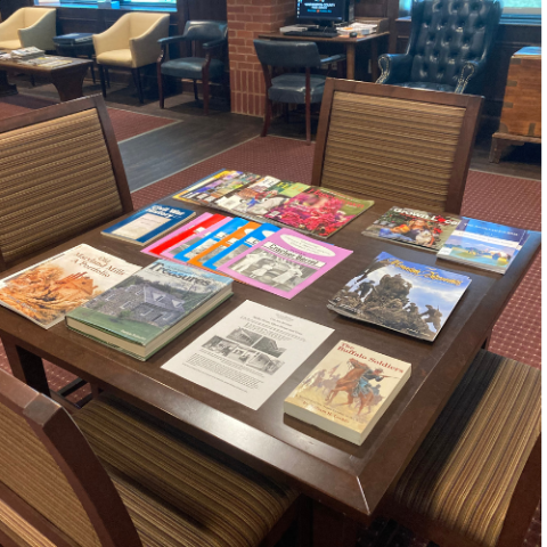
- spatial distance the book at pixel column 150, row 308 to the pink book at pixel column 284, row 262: 0.36 m.
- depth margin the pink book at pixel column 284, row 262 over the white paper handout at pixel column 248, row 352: 0.31 m.
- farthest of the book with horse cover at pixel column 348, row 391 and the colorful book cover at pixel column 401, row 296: The colorful book cover.
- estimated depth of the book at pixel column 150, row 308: 1.78 m.
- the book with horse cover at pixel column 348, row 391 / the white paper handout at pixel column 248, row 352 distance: 0.23 m.
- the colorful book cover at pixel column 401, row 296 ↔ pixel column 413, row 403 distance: 0.32 m.
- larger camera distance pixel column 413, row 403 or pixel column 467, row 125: Pixel column 467, row 125.
